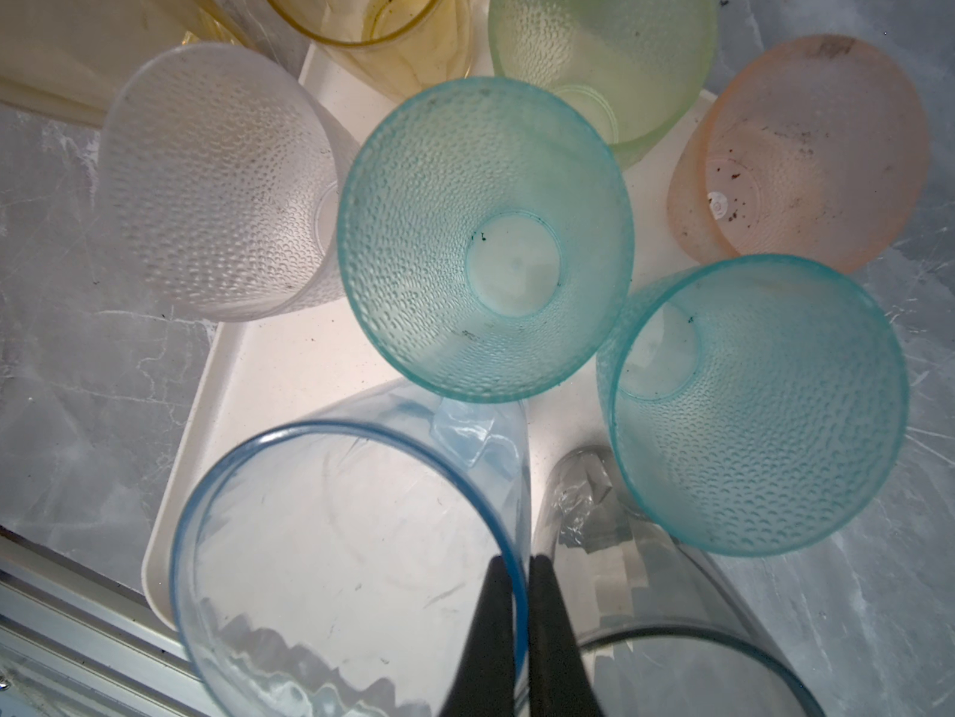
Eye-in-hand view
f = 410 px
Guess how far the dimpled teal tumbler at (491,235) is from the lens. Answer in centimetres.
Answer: 21.8 centimetres
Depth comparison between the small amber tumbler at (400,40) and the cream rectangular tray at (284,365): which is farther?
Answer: The cream rectangular tray
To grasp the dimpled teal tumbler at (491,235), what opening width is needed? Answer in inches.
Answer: 3.0 inches
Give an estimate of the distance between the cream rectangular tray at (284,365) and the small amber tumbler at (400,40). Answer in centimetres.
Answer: 17.4 centimetres
